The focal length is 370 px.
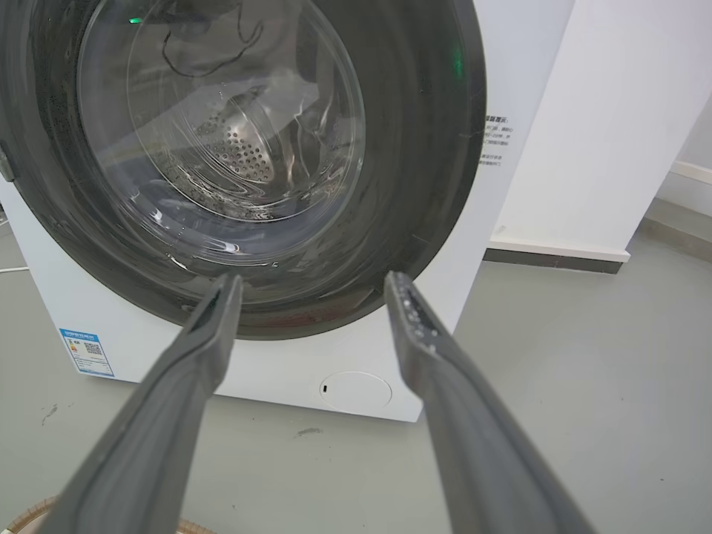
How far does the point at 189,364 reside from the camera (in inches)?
2.98

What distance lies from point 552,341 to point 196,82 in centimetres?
91.3

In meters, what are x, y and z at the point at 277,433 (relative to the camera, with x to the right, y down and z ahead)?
(-0.137, 0.291, 0.626)

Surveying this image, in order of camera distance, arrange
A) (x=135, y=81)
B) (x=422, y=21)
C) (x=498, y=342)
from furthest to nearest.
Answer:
(x=498, y=342) > (x=135, y=81) > (x=422, y=21)

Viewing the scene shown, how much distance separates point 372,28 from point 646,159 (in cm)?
98.7

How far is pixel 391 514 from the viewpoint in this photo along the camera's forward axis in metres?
0.549

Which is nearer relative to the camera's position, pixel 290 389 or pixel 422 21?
pixel 422 21

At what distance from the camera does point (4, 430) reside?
21.27 inches

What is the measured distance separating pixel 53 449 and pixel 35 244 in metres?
0.352

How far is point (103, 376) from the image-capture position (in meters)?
0.617

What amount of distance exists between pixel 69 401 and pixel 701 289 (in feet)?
5.464

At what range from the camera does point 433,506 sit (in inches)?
22.02

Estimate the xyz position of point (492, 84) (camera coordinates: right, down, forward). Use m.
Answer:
(0.122, -0.164, 0.342)

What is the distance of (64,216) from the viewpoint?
386 millimetres

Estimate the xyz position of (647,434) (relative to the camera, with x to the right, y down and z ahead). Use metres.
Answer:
(0.539, 0.312, 0.727)

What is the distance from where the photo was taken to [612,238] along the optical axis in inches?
43.92

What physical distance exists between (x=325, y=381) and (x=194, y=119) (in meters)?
0.432

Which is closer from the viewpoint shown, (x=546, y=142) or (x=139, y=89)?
(x=139, y=89)

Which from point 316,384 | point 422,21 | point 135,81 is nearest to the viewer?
point 422,21

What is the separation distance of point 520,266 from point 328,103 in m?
0.972

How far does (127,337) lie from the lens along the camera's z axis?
0.549m

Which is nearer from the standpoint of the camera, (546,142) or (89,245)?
(89,245)

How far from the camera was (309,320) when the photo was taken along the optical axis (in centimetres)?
45.0
